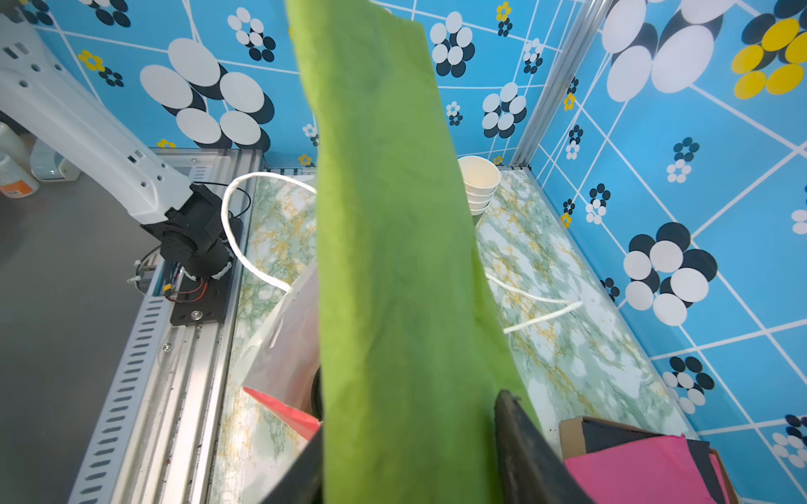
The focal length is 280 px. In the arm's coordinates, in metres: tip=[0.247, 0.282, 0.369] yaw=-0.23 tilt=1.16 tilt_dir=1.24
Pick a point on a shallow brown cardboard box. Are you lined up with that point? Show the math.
Shallow brown cardboard box: pixel (573, 442)
Where the gripper would land, going straight down: (365, 465)
Error right in the image ≈ 0.282 m
Error up in the image ≈ 0.023 m
Image right, in the arm's axes = (cos(yaw), sin(yaw)) = (cos(-0.23), sin(-0.23)) = (0.974, -0.228)
Image up, in the arm's axes = (-sin(yaw), cos(yaw)) = (0.228, 0.974)
Move = error right × image right + error up × image up = 0.282 × (0.974, -0.228) + 0.023 × (0.228, 0.974) = (0.280, -0.042) m
Target = tip + move = (0.247, 0.282) + (0.280, -0.042) = (0.527, 0.240) m
Length of the move = √(0.280² + (-0.042)²) = 0.283 m
Lined up (within 0.02 m)? 0.283 ≥ 0.02, so no
